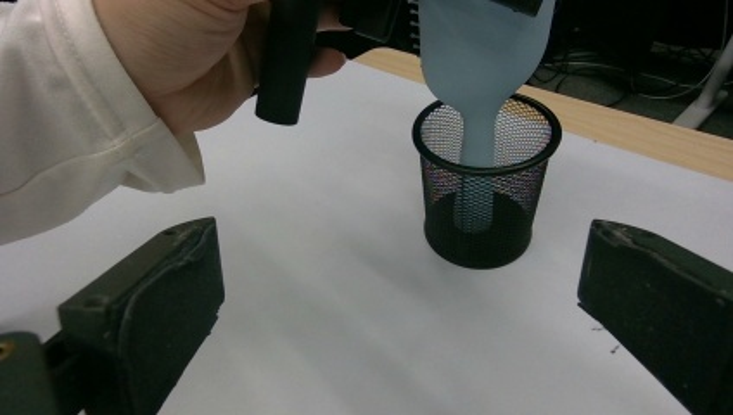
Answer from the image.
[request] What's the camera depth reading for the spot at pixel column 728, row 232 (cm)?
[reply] ~26.8 cm
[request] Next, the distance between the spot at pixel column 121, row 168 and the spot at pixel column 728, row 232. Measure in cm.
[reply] ~38.8 cm
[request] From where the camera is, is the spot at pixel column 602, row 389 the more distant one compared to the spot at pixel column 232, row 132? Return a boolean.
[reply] false
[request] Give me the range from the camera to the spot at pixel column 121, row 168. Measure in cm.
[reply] ~17.5 cm
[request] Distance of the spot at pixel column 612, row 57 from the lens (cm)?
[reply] ~155.5 cm
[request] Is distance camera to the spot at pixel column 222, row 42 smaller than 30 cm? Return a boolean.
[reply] true
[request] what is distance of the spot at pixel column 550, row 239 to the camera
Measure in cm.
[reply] ~28.8 cm
